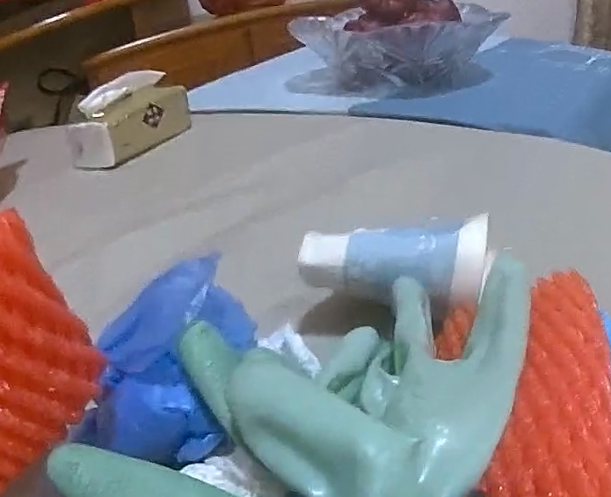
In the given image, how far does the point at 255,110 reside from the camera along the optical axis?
0.628m

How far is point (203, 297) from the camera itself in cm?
16.6

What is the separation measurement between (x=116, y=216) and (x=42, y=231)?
80 mm

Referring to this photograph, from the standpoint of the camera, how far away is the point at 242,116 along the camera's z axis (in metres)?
0.612

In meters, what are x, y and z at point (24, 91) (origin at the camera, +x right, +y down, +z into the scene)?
(-0.821, -0.492, 1.384)

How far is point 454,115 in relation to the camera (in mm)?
500

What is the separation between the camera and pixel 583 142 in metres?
0.486

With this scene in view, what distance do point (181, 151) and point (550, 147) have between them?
34.7 cm

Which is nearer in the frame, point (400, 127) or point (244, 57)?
point (400, 127)

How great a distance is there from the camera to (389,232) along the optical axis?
0.223 metres

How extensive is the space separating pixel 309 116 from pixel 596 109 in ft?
1.090

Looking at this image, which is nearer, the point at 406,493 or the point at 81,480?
the point at 406,493

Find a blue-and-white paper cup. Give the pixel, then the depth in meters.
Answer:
(394, 254), 0.213 meters

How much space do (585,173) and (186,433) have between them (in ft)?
1.095

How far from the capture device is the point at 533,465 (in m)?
0.108

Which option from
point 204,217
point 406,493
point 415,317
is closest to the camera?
point 406,493

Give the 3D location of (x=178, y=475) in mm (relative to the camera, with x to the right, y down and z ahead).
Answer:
(-36, 59, 134)

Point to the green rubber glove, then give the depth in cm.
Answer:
(385, 420), 12.0 cm

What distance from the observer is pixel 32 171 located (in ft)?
2.124
